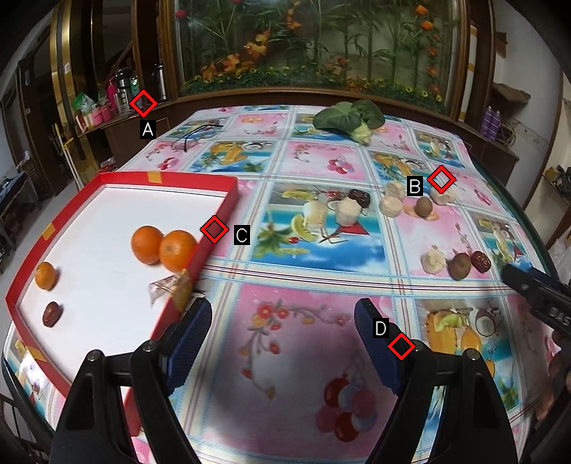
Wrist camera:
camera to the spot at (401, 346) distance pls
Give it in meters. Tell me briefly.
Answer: Around 0.069 metres.
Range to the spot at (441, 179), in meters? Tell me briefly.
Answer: Estimated at 0.306 metres.
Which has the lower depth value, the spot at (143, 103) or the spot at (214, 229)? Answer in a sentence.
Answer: The spot at (214, 229) is closer.
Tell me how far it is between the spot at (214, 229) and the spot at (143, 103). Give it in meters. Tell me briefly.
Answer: Around 1.576 metres, point to point.
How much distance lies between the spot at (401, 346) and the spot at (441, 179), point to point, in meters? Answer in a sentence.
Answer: It's about 0.369 metres.
